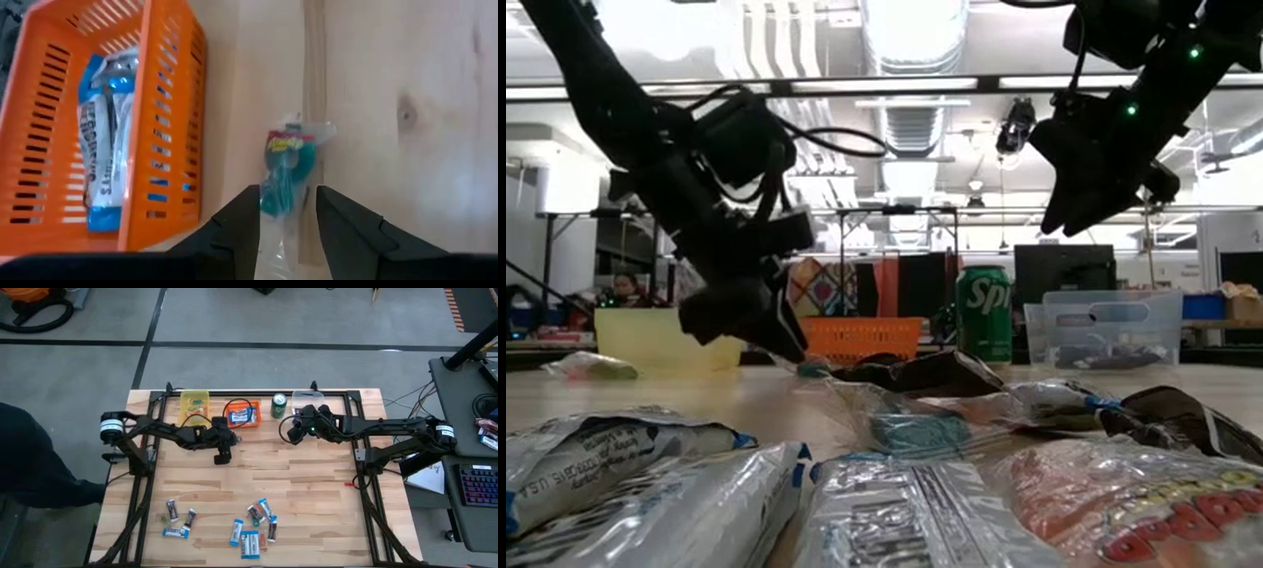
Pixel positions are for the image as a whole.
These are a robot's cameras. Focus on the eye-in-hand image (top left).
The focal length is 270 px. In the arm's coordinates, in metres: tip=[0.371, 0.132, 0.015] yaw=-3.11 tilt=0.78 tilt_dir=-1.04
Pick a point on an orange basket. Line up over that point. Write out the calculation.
Orange basket: pixel (170, 123)
Where the gripper would land: (301, 201)
Gap right in the picture ≈ -0.054 m
Gap up in the picture ≈ 0.037 m
Picture right, in the arm's axes = (cos(yaw), sin(yaw)) = (cos(-3.11), sin(-3.11)) = (-1.000, -0.032)
Picture up, in the arm's axes = (-sin(yaw), cos(yaw)) = (0.032, -1.000)
Move = gap right × picture right + gap up × picture up = -0.054 × (-1.000, -0.032) + 0.037 × (0.032, -1.000) = (0.055, -0.035) m
Goal = tip + move = (0.371, 0.132) + (0.055, -0.035) = (0.426, 0.097) m
Distance to move = √(0.055² + (-0.035)²) = 0.065 m
Lined up before moving (within 0.02 m)? 0.065 ≥ 0.02, so no
